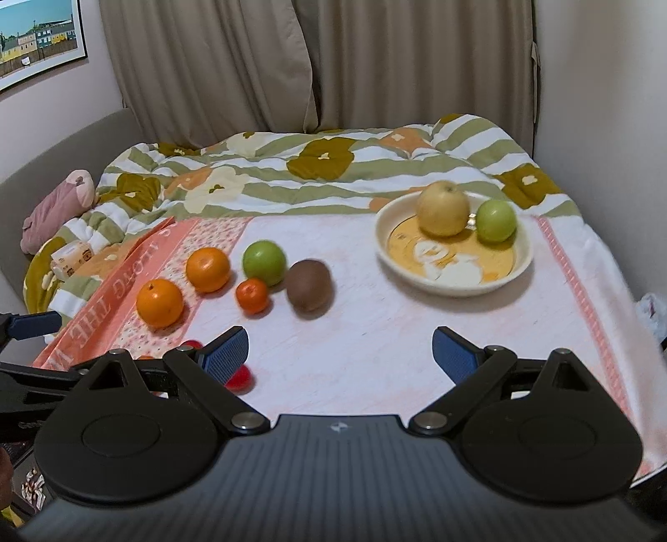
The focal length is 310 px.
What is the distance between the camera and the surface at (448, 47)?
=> I'd say 106 cm.
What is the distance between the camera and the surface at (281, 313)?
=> I'd say 33 cm.
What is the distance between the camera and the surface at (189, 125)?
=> I'd say 144 cm.
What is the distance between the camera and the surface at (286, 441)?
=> I'd say 5 cm.
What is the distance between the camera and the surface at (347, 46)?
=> I'd say 113 cm.
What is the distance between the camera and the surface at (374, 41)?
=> I'd say 110 cm.
